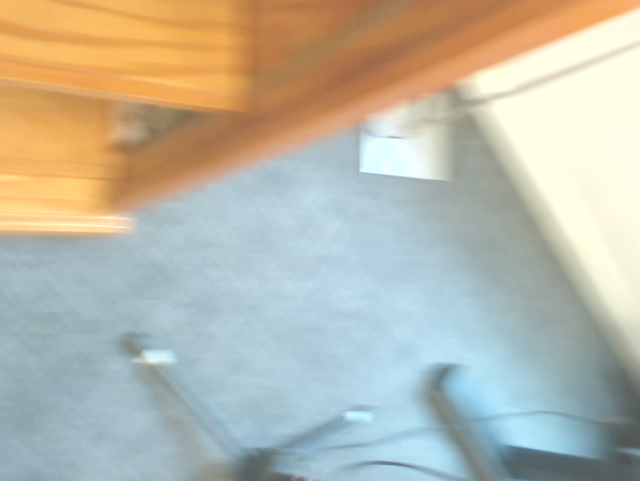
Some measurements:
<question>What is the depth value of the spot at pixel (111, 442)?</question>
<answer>~1027 mm</answer>
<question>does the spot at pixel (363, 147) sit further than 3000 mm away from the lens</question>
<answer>Nope</answer>
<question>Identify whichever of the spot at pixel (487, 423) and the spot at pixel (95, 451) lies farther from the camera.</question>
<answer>The spot at pixel (487, 423)</answer>
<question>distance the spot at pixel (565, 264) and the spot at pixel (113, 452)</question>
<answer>~1358 mm</answer>
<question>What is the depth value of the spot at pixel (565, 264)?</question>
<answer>~1881 mm</answer>
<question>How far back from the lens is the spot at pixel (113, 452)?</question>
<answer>~1029 mm</answer>
